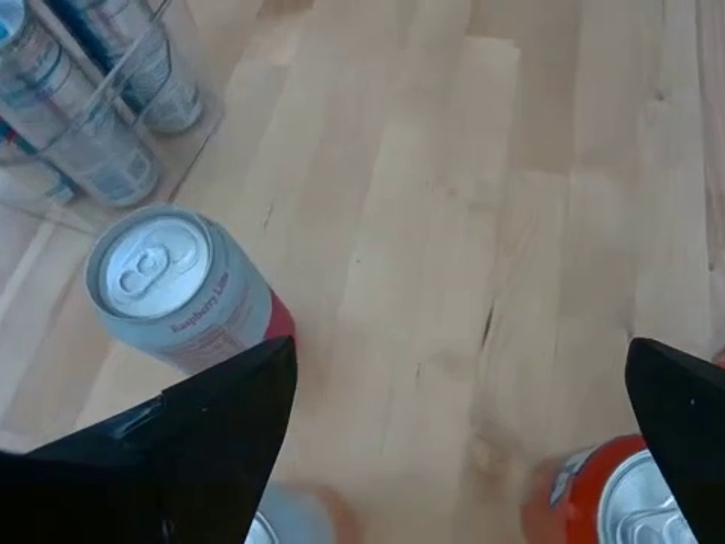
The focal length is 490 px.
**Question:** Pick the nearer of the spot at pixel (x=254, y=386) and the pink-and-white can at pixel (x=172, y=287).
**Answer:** The spot at pixel (x=254, y=386)

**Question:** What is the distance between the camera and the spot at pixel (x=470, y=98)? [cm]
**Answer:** Roughly 38.6 cm

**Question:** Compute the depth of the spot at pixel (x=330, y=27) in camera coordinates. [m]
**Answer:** Roughly 0.437 m

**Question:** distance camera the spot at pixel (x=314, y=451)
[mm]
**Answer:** Roughly 291 mm

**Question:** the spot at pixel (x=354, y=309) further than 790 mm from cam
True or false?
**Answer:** False

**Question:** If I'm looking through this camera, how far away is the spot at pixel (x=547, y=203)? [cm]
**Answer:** Roughly 33.8 cm

